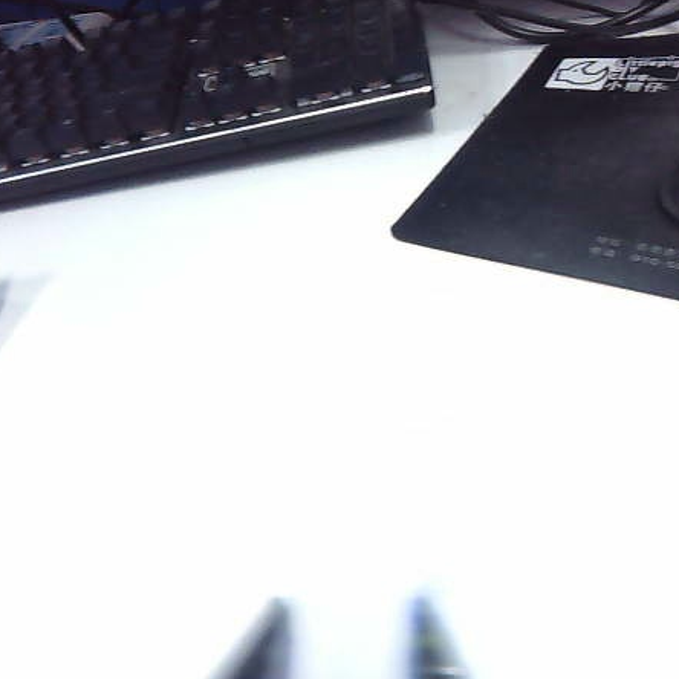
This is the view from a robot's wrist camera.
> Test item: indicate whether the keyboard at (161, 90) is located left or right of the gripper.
Left
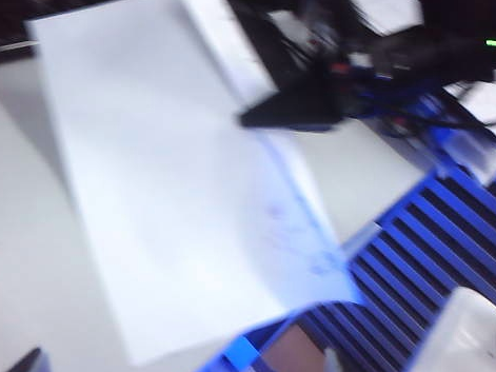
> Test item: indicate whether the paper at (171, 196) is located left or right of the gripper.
Left
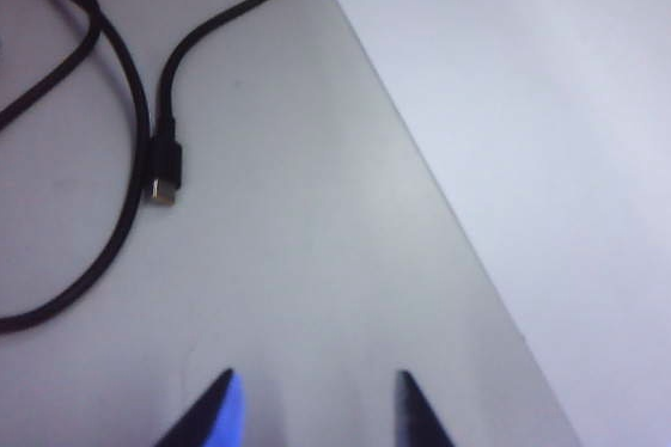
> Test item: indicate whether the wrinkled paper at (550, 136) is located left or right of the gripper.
Right
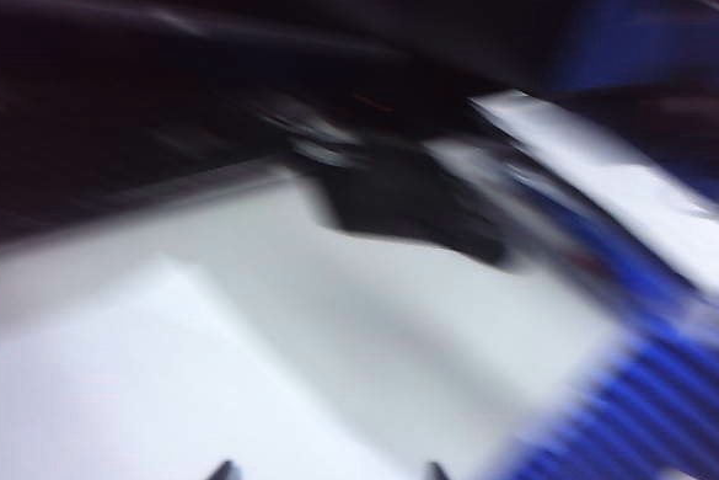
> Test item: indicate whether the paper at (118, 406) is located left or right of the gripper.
Left
